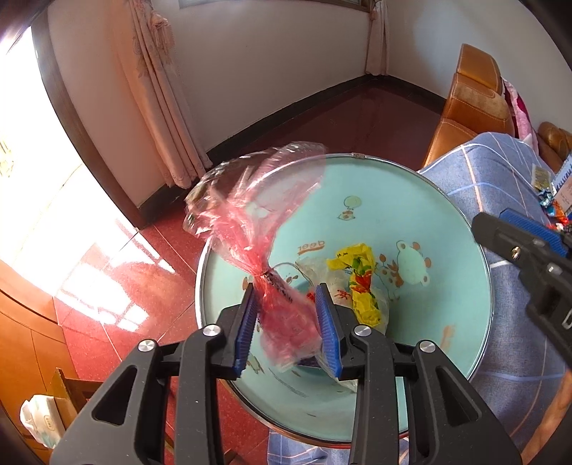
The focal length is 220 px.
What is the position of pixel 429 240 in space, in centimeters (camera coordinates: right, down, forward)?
(14.7, 0.6, 19.2)

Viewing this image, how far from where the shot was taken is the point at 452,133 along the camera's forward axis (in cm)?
62.6

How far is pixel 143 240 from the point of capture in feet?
2.851

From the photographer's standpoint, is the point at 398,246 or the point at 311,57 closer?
the point at 398,246

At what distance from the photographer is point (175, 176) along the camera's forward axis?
0.806 metres

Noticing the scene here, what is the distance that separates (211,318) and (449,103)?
1.200 meters

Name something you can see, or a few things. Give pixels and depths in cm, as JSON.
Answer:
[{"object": "red floor", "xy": [118, 272], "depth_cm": 78.3}, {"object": "pink cellophane wrapper", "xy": [250, 222], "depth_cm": 10.4}, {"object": "pale green basin", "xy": [422, 200], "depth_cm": 17.8}]

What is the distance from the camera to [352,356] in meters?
0.066

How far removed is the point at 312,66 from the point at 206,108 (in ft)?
2.850

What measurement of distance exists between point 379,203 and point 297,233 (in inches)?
3.85

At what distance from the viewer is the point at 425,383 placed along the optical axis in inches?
1.77

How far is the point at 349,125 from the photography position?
53.36 inches

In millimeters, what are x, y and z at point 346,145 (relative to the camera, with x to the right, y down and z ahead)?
(360, -541, 1217)

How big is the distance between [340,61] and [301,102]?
60.2 centimetres

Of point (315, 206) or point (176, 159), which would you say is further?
point (176, 159)

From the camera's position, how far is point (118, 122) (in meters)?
0.547

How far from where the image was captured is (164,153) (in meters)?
0.710

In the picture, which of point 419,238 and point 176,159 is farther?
point 176,159
